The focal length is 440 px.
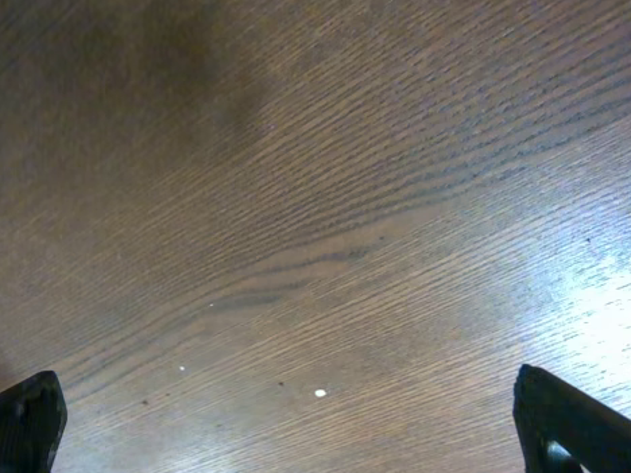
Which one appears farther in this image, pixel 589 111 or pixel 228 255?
pixel 228 255

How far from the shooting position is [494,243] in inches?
8.19

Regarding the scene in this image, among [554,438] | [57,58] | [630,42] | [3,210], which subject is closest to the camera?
[554,438]

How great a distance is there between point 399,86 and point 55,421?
173 millimetres

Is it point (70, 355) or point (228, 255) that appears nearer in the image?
point (228, 255)

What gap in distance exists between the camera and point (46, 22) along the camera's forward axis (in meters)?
0.196

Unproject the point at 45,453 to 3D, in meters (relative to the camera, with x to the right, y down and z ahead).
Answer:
(-0.052, 0.042, 0.079)

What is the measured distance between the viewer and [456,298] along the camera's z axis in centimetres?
21.8

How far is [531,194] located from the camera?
0.657 ft

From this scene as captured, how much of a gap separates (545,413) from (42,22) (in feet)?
0.809

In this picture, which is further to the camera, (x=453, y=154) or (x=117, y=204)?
(x=117, y=204)

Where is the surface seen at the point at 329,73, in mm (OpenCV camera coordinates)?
(6, -72, 193)

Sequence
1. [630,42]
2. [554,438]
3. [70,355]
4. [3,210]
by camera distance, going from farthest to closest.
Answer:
[70,355], [3,210], [630,42], [554,438]

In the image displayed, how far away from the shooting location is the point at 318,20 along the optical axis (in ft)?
0.613

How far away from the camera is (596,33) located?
0.590 feet

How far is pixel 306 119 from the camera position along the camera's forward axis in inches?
7.84

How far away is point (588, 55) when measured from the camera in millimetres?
182

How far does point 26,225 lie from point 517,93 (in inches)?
9.99

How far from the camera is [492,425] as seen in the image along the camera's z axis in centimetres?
23.6

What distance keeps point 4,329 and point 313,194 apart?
8.30 inches

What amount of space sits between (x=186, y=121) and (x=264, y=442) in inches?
7.34

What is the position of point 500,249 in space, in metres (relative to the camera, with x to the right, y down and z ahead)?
(0.084, 0.006, 0.209)

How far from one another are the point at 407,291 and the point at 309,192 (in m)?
0.069
